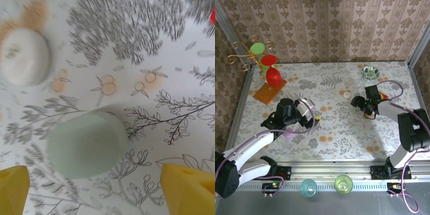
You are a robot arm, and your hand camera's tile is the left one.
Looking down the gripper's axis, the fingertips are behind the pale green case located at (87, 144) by 2 centimetres.
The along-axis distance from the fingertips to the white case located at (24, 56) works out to 7 centimetres.
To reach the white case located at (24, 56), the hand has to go left.
